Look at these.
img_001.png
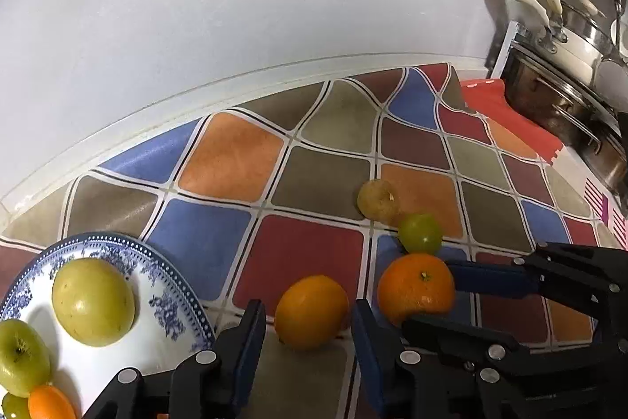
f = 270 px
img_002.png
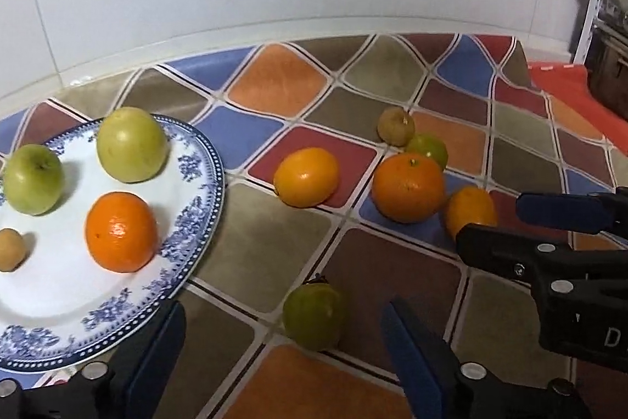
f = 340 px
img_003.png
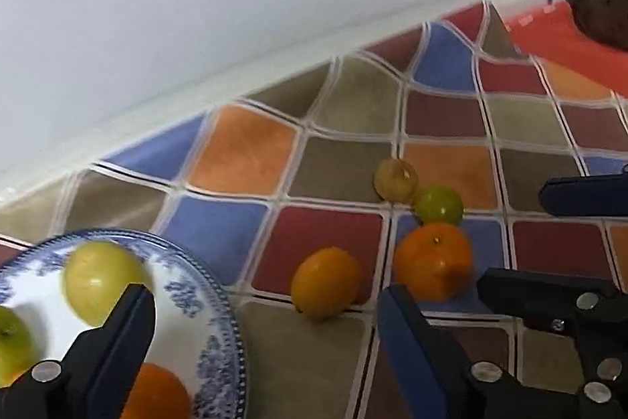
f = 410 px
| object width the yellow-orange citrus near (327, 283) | 4 cm. |
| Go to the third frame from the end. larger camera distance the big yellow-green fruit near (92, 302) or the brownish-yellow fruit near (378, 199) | The brownish-yellow fruit. |
